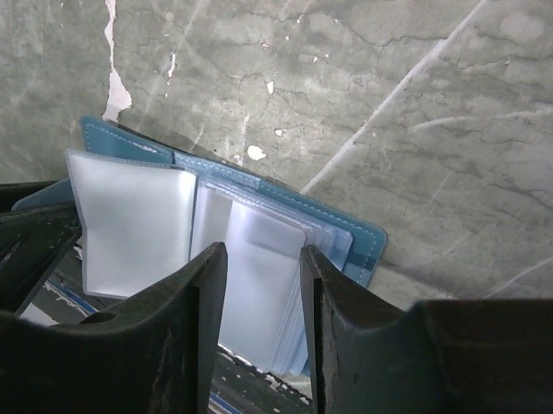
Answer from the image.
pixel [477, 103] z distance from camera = 11 cm
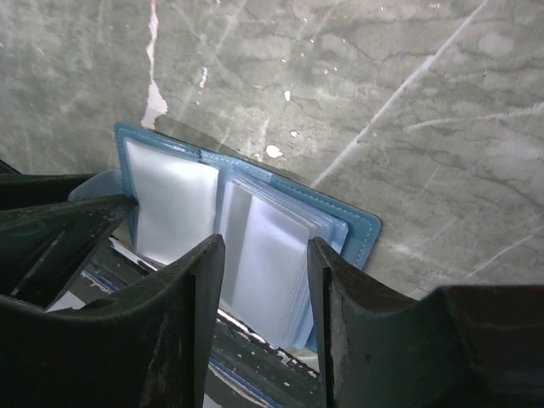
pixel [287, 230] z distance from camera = 17 cm
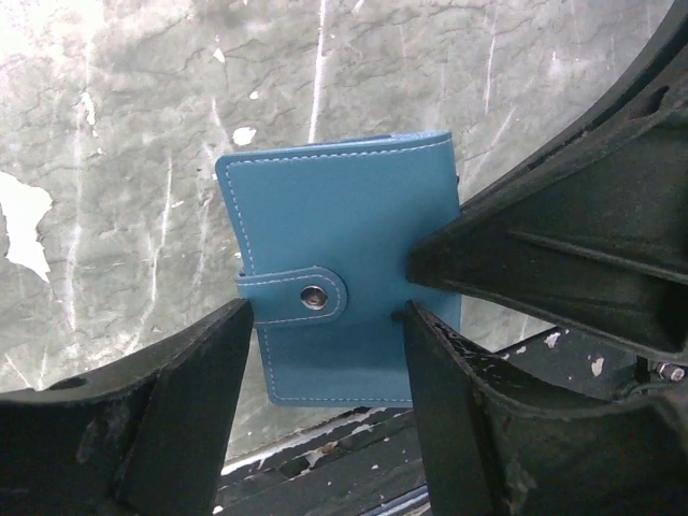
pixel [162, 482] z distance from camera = 9 cm
